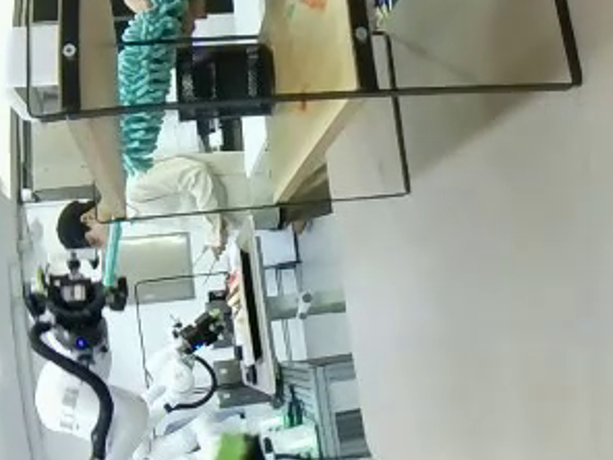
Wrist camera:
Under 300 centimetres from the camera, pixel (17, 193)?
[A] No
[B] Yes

A

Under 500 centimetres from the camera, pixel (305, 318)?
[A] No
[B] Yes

B

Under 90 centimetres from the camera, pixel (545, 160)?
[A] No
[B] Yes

B

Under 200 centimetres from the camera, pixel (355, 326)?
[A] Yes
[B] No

A

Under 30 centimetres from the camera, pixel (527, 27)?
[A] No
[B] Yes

A

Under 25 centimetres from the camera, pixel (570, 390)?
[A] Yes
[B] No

B

